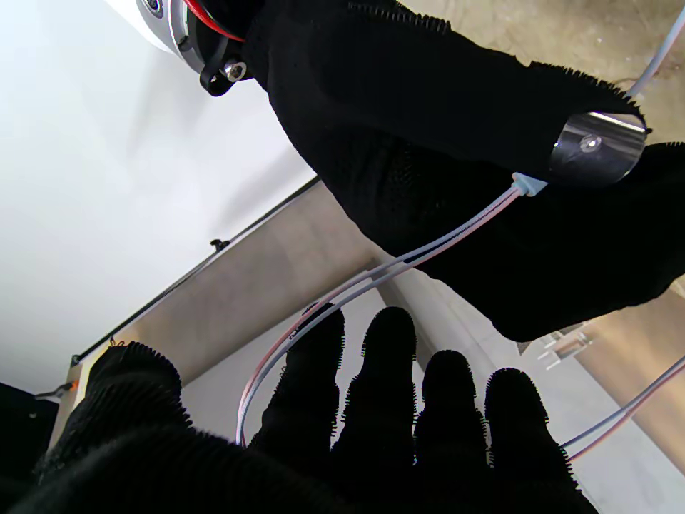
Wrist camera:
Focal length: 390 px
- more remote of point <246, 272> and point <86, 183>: point <86, 183>
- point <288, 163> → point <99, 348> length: 0.91 m
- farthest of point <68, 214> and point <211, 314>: point <68, 214>
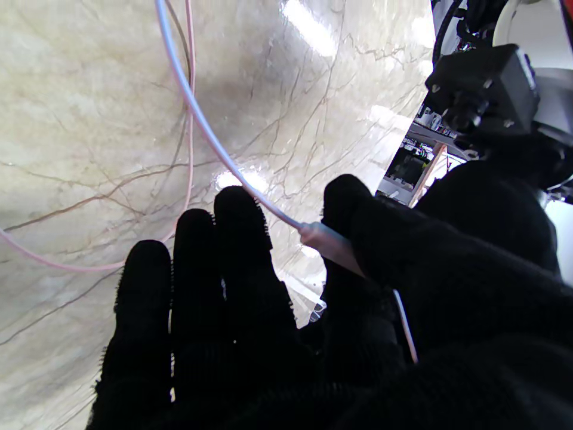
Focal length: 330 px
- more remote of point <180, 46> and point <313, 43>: point <313, 43>
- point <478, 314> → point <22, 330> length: 0.22 m
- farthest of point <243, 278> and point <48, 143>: point <48, 143>
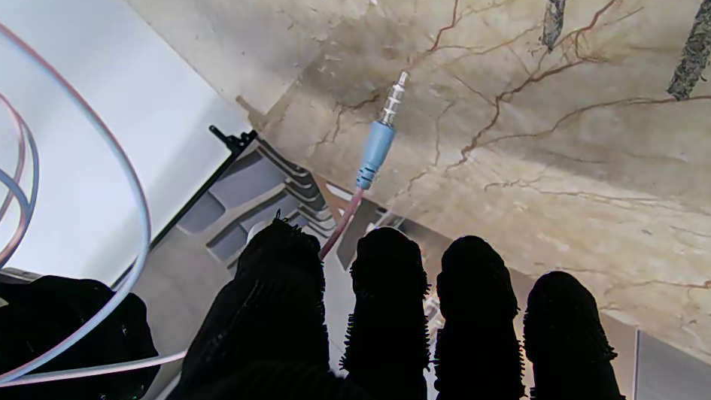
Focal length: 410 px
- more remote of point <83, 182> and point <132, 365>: point <83, 182>
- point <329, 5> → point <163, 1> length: 0.37 m
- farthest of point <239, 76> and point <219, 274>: point <219, 274>
